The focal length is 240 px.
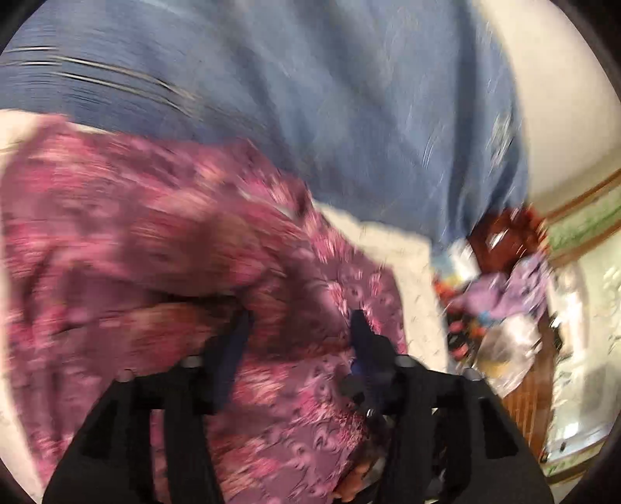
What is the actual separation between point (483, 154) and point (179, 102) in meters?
0.40

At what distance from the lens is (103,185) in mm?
121

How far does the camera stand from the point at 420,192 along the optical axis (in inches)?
12.93

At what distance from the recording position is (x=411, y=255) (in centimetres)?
42.8

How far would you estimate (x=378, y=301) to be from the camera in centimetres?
29.1

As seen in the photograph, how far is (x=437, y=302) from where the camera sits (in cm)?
45.1

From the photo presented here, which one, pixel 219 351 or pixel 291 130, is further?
pixel 291 130

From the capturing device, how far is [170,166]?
163 mm

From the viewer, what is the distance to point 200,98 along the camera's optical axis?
15.4 centimetres

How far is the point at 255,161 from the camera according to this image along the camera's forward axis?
0.702 feet

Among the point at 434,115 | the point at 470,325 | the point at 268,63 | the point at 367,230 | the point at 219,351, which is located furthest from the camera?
the point at 470,325

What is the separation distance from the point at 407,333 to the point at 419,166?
252mm

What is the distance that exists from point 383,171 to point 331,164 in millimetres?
75

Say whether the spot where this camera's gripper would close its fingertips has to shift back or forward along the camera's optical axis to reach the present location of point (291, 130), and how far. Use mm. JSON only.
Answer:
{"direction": "forward", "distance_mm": 77}

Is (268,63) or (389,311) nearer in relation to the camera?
(268,63)

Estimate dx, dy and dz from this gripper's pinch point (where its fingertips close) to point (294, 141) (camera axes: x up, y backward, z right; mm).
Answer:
(148, -88, -7)

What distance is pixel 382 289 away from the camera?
31.1 centimetres

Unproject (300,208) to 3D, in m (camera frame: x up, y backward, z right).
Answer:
(0.050, -0.249, -0.001)

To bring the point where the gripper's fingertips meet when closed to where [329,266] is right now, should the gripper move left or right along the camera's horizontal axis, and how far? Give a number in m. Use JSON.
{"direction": "right", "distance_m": 0.032}

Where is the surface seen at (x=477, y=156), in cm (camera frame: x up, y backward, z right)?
(15.3, -26.9, 27.0)

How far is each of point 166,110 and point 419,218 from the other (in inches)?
15.88

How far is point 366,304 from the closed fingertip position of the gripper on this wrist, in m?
0.17

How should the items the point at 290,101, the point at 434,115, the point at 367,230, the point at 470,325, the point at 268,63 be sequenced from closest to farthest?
the point at 268,63 < the point at 290,101 < the point at 434,115 < the point at 367,230 < the point at 470,325

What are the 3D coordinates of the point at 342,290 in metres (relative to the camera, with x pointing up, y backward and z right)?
(-0.038, -0.260, 0.046)

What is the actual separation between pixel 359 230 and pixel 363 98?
0.628ft

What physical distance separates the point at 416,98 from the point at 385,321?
0.884 feet
